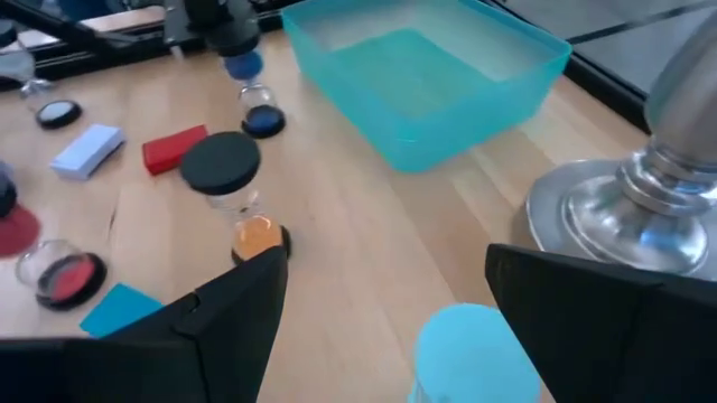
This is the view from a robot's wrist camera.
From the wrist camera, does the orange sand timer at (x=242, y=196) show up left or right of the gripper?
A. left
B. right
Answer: A
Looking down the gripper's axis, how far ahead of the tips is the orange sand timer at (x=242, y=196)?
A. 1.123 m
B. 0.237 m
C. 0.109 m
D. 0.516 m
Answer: C
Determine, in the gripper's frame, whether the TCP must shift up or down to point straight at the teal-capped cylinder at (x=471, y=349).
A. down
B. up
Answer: A
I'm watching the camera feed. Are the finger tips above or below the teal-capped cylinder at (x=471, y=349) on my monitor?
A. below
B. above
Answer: B
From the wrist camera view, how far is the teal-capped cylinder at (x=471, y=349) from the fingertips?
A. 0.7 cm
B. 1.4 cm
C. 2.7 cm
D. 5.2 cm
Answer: D
